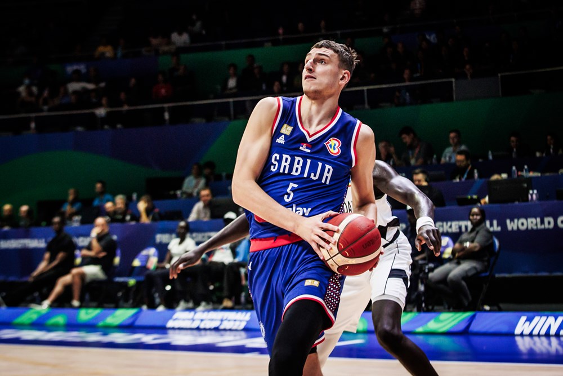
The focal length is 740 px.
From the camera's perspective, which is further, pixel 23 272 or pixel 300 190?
pixel 23 272

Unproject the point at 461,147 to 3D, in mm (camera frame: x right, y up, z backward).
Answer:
(3016, 670, -12414)

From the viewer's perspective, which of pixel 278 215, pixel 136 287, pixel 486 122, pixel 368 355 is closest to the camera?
pixel 278 215

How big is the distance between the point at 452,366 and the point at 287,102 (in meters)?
3.83

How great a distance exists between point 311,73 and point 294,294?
3.46 feet

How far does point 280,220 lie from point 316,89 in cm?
68

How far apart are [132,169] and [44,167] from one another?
7.06 ft

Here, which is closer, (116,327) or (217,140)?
(116,327)

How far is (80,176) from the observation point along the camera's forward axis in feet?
56.1

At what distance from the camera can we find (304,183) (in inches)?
135

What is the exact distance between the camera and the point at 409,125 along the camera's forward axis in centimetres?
1484

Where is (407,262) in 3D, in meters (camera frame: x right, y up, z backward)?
(0.86, -0.51, -5.01)

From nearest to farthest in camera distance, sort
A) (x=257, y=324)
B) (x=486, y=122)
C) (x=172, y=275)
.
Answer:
(x=172, y=275) < (x=257, y=324) < (x=486, y=122)

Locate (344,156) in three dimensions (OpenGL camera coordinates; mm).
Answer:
(300, 147, -3504)

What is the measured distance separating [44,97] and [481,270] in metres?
12.0

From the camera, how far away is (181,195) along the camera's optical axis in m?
14.0

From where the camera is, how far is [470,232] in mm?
9844

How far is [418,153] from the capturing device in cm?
1309

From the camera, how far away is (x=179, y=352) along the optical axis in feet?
26.7

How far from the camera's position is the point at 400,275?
4859mm

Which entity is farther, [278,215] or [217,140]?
[217,140]

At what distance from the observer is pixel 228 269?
432 inches

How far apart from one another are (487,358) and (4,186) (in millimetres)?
13688
